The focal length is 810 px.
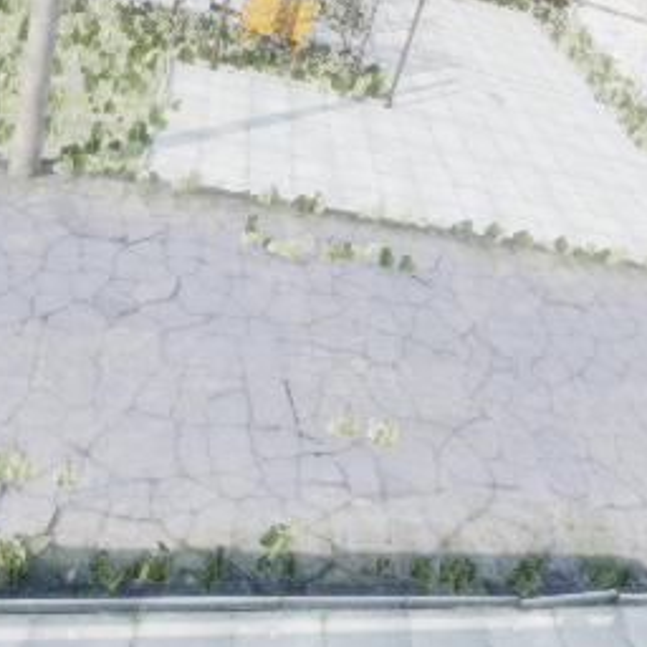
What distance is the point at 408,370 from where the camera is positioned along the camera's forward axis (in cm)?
1403

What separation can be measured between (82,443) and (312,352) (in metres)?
3.71

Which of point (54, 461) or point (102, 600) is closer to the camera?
point (102, 600)

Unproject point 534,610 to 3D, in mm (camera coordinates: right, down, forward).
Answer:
(2795, 3600, 11028)

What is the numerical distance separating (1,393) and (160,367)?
2002mm

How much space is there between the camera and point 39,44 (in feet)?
46.0

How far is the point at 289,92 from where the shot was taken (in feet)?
70.6

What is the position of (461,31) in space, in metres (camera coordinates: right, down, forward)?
(5.34, -11.49, 30.19)

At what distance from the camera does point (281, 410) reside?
12682 mm

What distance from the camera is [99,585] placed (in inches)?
403

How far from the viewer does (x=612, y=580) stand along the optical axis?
1158 centimetres

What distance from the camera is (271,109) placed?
20.4m

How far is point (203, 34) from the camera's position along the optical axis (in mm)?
22603

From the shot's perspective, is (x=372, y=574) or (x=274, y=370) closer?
(x=372, y=574)

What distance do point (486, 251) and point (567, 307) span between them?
219cm

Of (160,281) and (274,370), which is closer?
(274,370)

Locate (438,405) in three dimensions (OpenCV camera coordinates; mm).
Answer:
(1930, 1262, 13529)

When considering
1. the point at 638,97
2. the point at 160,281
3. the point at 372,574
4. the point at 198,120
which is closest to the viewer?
the point at 372,574

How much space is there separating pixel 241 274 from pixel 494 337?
4.75 meters

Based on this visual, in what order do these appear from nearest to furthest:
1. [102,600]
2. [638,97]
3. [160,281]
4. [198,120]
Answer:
1. [102,600]
2. [160,281]
3. [198,120]
4. [638,97]

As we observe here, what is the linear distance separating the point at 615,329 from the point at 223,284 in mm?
7945

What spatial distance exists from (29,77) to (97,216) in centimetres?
261

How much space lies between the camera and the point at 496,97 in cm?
2547
